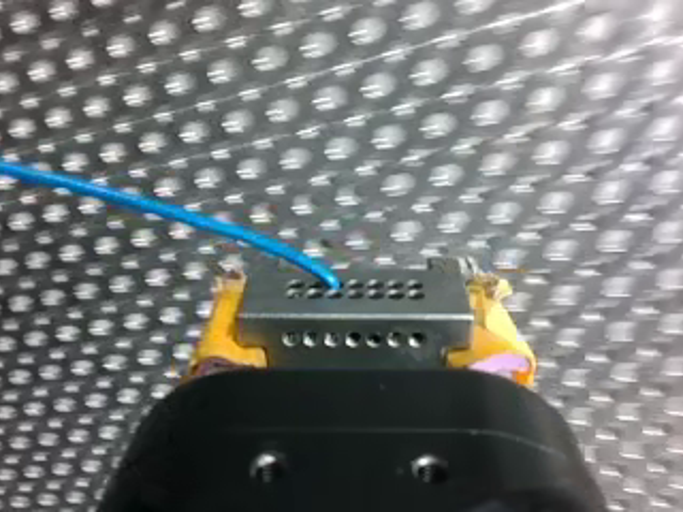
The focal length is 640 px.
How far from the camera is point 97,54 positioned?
271 mm

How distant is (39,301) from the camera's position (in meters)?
0.33

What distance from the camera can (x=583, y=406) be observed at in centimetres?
28.2

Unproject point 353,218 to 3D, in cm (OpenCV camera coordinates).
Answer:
(0.5, -1.6, 27.3)

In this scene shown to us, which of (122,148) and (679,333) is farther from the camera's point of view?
(122,148)

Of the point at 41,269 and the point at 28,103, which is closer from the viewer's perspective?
the point at 28,103

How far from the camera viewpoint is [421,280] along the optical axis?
0.410ft

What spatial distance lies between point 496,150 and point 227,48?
0.11 m

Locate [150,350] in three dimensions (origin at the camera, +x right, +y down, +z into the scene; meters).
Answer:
(-0.096, 0.048, 0.324)

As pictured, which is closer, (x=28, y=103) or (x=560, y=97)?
(x=560, y=97)

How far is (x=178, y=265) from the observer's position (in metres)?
0.30

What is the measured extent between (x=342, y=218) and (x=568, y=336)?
10.9 cm

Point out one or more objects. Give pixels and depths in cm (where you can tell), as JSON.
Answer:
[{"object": "blue cable", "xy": [116, 195]}, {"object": "grey connector", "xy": [353, 321], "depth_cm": 11.5}]

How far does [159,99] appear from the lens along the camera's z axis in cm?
27.2

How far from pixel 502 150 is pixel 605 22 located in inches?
2.20

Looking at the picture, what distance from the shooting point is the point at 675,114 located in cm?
23.0

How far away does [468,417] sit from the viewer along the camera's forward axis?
8.0cm

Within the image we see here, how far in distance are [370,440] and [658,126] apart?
20.5 centimetres
